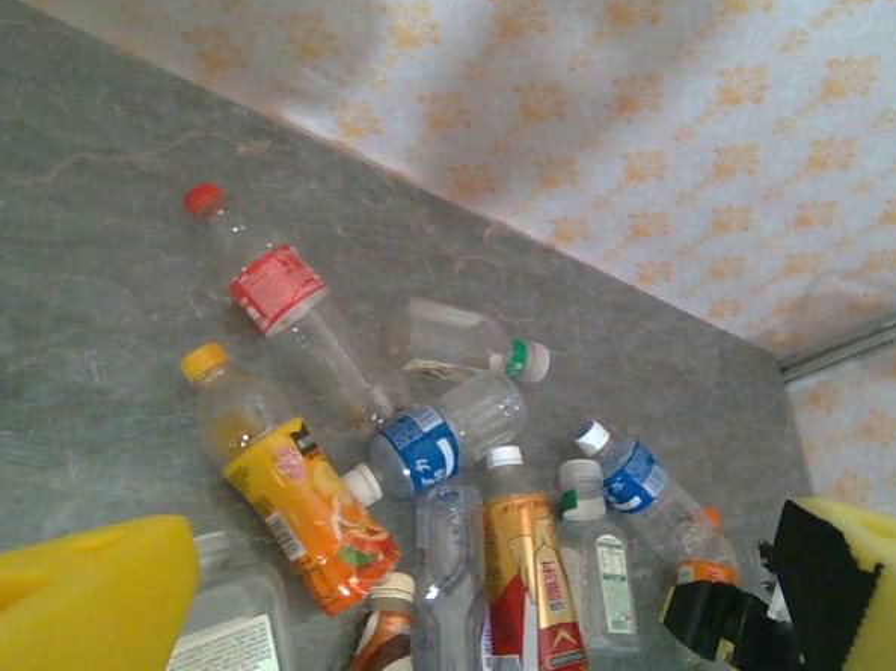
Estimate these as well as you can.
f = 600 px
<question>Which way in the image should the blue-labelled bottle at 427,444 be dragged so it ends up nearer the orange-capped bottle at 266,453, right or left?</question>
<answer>left</answer>
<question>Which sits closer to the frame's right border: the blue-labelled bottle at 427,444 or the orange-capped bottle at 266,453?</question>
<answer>the blue-labelled bottle</answer>
